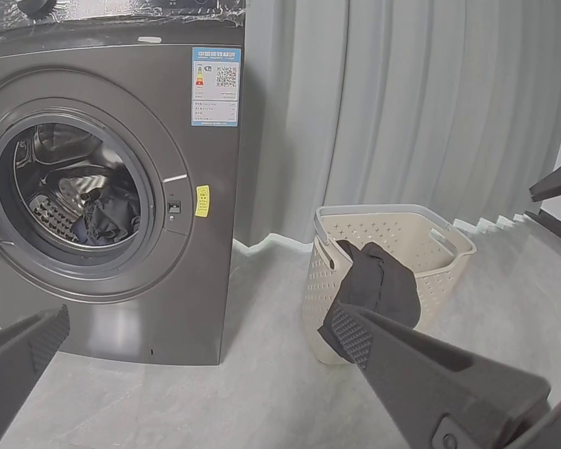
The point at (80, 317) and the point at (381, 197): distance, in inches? 46.0
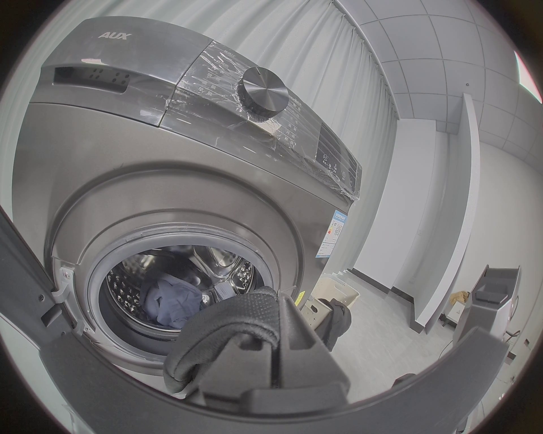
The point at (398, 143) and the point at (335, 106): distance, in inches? 74.2
